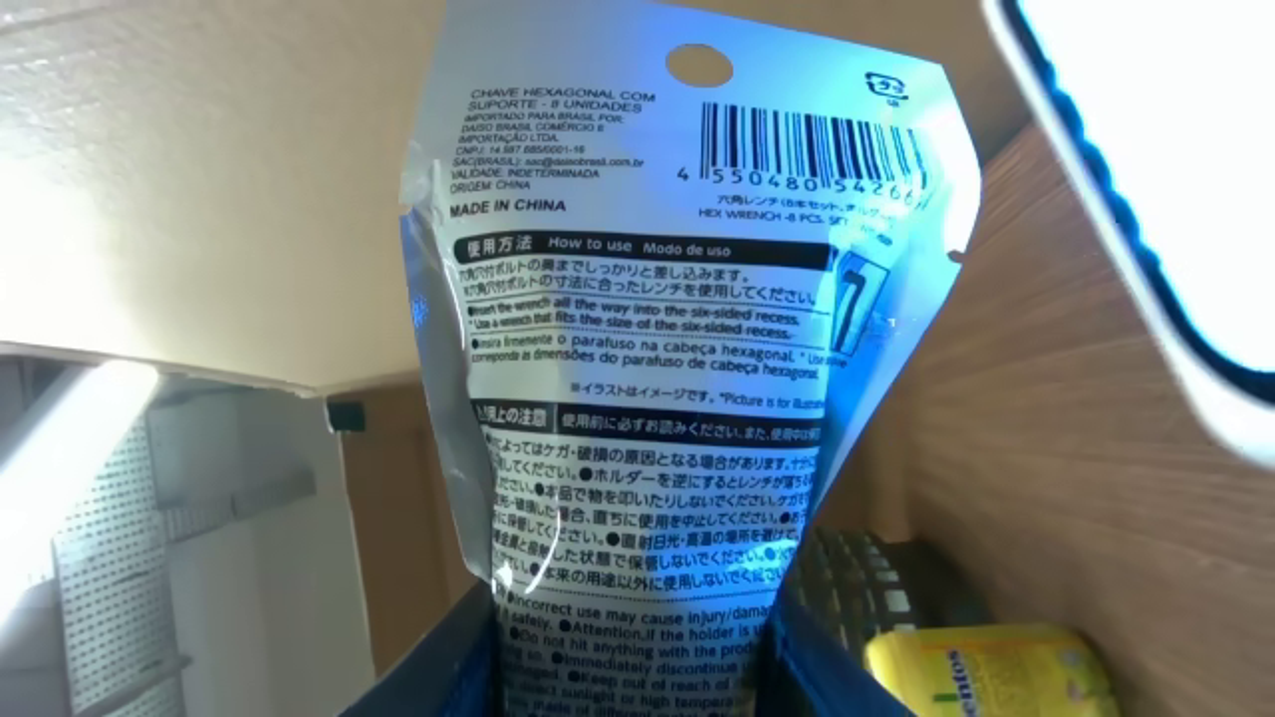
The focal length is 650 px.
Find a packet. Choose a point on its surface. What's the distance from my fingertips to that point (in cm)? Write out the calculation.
Where the fingertips would meet: pixel (629, 594), depth ≈ 9.5 cm
Packet: pixel (680, 239), depth ≈ 7.7 cm
Forward = object depth - fingertip depth = 7.7 - 9.5 = -1.8 cm
Right of the fingertips ≈ 0.6 cm
Down from the fingertips ≈ -4.9 cm
Straight-line distance = sqrt(forward^2 + right^2 + down^2) = sqrt((-1.8)^2 + 0.6^2 + (-4.9)^2) = 5.3 cm
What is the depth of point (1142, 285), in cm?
10.3
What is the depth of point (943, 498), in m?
0.479
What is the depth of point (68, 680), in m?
1.632
